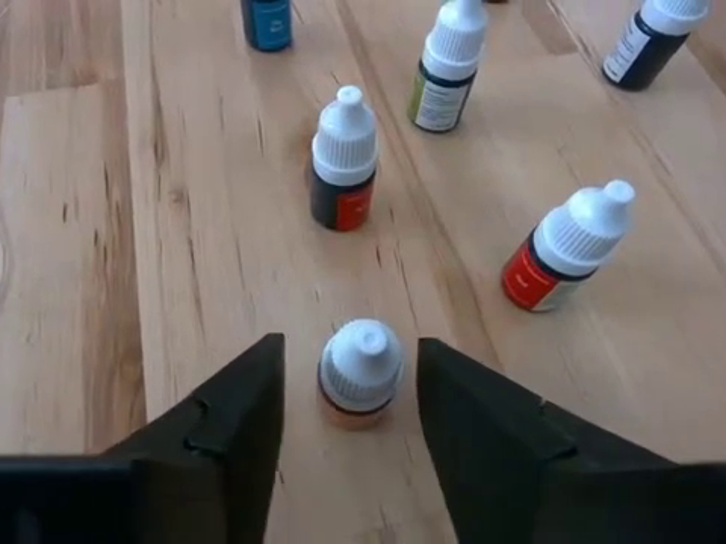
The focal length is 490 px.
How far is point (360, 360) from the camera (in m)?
0.095
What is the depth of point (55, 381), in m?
0.134
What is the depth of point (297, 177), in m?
0.165
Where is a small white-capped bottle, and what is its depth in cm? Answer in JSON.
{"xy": [454, 40], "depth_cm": 14.1}
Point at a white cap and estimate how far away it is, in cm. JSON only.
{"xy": [344, 142], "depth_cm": 12.2}
